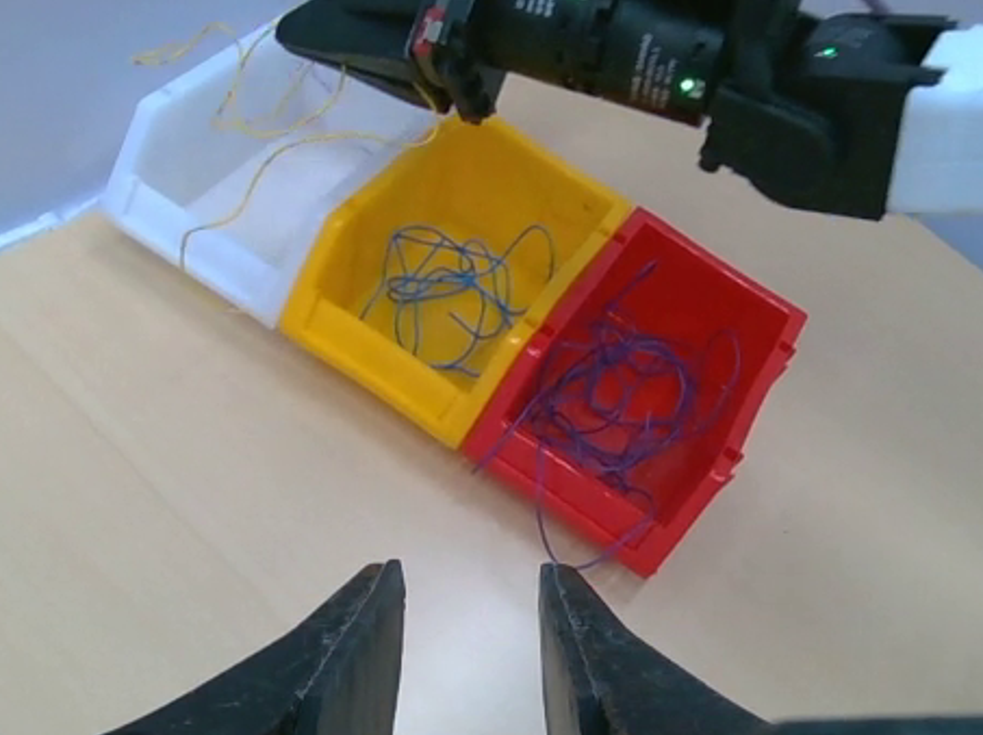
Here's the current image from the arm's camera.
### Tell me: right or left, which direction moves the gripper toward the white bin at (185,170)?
left

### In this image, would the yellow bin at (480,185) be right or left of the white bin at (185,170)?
right

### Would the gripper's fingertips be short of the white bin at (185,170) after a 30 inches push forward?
no

